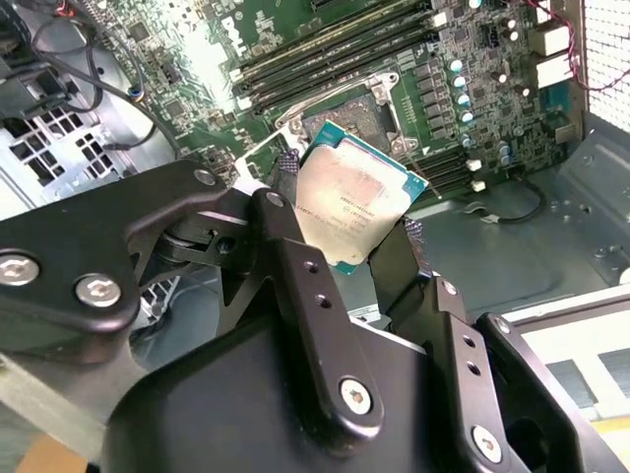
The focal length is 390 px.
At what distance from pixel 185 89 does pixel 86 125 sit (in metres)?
0.101

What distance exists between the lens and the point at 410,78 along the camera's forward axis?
29.2cm

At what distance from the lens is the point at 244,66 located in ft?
0.961

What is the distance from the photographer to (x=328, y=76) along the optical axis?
0.292 metres

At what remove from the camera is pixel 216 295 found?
383 mm

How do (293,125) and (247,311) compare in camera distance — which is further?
(293,125)

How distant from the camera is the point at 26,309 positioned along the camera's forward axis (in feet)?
0.178

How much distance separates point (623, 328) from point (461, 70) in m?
0.200

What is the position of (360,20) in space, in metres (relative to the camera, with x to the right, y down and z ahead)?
(0.033, -0.150, 0.272)

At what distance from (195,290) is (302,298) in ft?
1.168

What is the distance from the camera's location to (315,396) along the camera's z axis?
0.198ft

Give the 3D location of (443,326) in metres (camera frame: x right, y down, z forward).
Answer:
(0.032, 0.023, 0.097)

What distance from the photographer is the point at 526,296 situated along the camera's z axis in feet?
0.755

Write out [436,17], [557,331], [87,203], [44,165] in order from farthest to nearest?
[44,165] > [436,17] > [557,331] > [87,203]

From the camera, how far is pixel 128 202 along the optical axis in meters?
0.082

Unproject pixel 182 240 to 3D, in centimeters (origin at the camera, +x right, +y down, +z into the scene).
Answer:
(-3.4, 0.2, 10.0)

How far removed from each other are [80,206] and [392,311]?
0.097 metres

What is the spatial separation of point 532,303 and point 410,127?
0.531 ft

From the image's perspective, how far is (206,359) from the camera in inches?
2.48

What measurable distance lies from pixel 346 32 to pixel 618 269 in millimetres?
227

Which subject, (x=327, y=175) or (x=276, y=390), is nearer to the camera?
(x=276, y=390)

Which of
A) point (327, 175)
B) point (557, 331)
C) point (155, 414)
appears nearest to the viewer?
point (155, 414)
